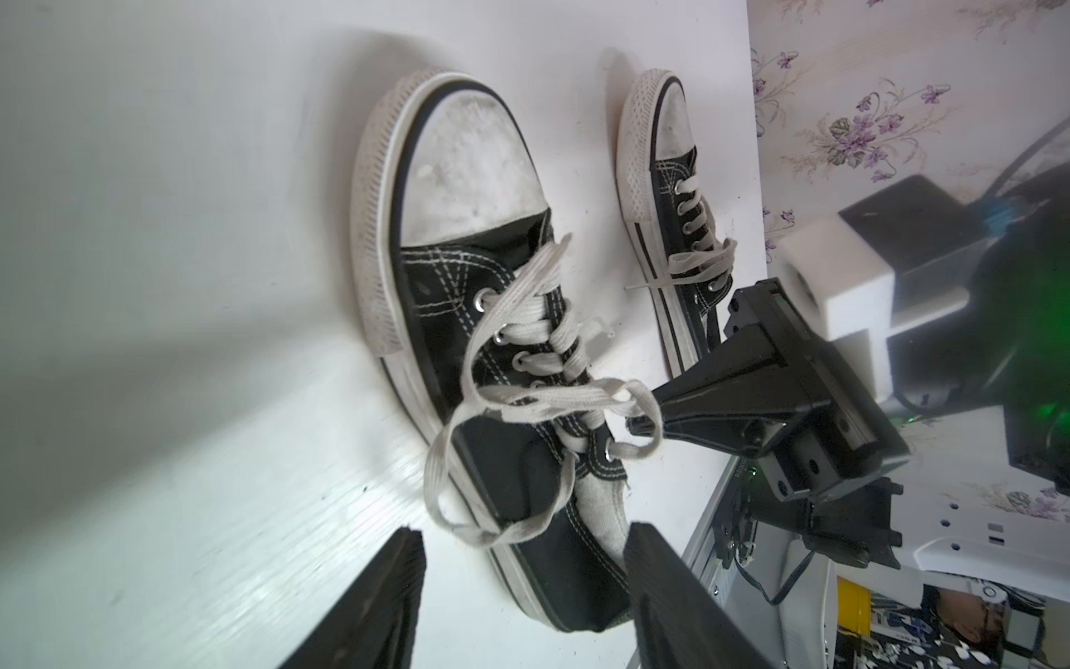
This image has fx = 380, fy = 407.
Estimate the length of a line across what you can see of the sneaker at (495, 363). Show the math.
Real size: about 23.9 cm
Opposite edges: (371, 116), (624, 620)
Size in pixels = sqrt((624 - 371)^2 + (620 - 116)^2) = 564 px
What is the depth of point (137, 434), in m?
0.102
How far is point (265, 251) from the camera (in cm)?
12.1
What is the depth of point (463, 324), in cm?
14.2
